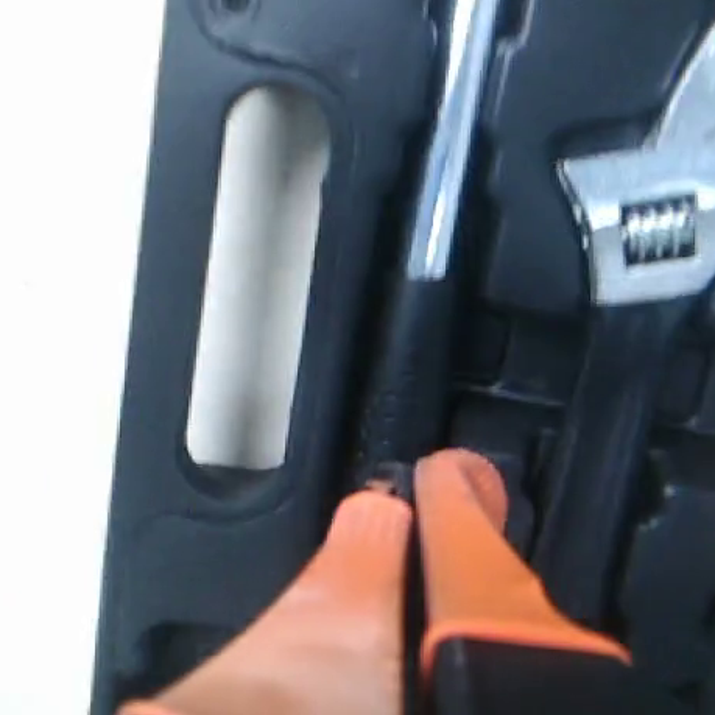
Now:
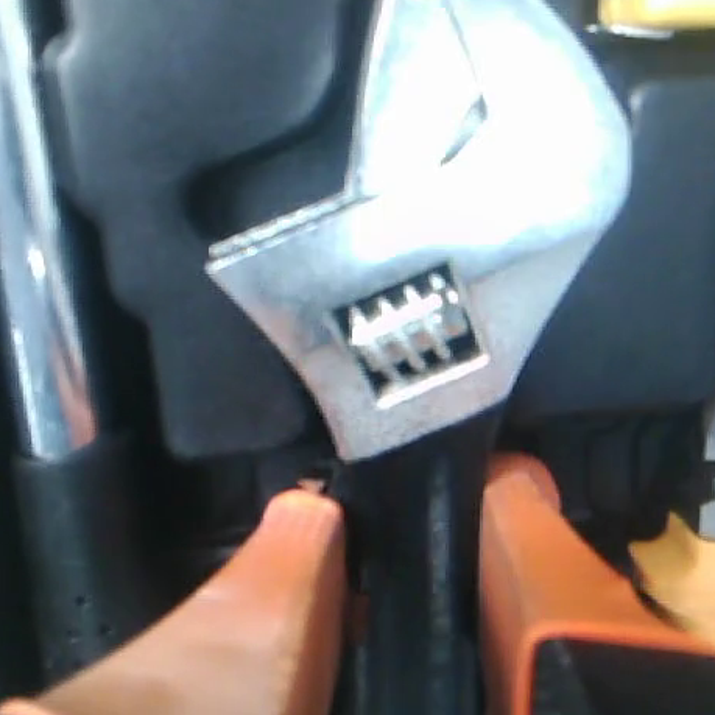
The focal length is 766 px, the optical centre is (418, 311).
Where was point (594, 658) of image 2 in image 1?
on the gripper
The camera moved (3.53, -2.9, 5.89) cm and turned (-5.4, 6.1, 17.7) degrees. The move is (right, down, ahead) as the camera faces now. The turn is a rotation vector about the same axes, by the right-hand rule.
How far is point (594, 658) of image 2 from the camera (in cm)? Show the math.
Same point in image 1: it moves with the camera, so can't triangulate
Depth by eye ≈ 6.8 cm
